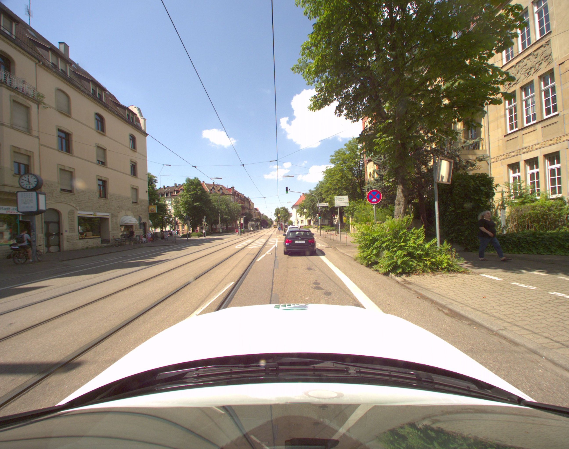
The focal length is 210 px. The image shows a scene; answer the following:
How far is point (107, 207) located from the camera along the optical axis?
75.2 ft

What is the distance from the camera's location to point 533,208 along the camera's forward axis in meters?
10.4

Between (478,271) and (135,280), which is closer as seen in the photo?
(478,271)

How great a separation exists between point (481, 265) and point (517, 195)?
832 centimetres

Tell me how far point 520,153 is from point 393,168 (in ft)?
33.5

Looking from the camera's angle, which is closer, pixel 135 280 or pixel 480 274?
pixel 480 274

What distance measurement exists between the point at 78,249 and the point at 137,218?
8912 millimetres

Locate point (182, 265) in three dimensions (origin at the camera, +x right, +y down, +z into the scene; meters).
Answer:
(-4.61, 1.83, 9.31)

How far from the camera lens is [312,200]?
47.7 metres

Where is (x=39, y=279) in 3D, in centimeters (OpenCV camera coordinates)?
(-979, 219, 836)

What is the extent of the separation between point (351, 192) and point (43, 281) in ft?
124

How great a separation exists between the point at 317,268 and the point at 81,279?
845 cm

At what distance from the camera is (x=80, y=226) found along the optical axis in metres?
22.2

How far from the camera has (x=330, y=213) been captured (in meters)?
45.3

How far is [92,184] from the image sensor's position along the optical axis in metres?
21.4

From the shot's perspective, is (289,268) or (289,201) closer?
(289,268)

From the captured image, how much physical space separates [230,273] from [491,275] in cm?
725

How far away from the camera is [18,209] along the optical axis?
14.9 m

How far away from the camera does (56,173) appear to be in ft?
58.4

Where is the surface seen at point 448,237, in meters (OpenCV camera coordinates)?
(7.05, 0.61, 9.38)

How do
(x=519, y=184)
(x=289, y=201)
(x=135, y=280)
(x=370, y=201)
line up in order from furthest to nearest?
(x=289, y=201)
(x=519, y=184)
(x=370, y=201)
(x=135, y=280)

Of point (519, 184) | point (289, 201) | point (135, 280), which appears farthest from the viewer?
point (289, 201)

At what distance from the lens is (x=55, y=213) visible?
1784 cm
